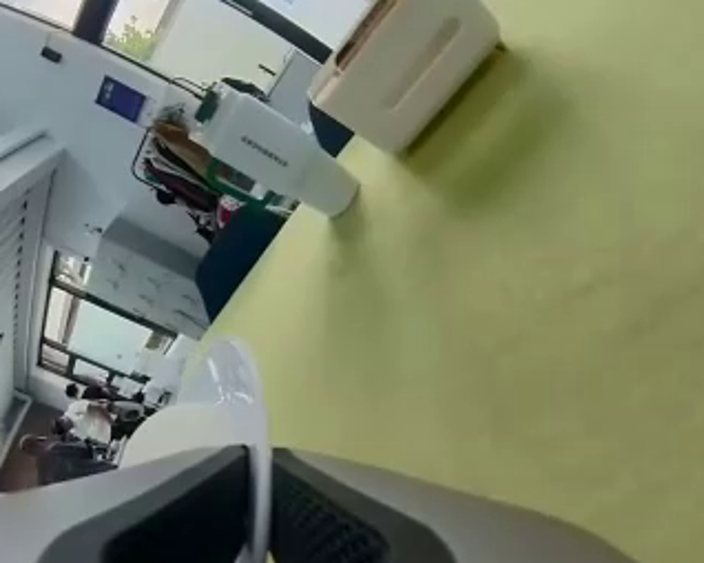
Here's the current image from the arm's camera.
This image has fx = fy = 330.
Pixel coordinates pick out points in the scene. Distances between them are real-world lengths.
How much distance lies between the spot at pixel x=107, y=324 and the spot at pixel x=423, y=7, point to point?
5.61 m.

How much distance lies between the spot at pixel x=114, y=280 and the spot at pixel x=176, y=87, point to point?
2.17 m.

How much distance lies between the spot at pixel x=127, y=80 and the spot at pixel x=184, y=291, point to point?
2.23 m.

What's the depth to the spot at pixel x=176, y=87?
2.27 m.

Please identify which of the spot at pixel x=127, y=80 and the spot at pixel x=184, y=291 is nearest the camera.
The spot at pixel x=127, y=80.

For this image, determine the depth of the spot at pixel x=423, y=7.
0.29 m.

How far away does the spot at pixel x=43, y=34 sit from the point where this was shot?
1.78 m.

